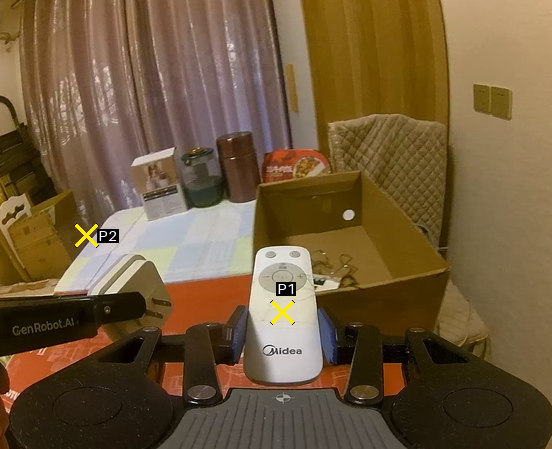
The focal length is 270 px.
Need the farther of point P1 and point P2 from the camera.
point P2

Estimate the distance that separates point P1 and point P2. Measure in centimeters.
161.0 centimeters

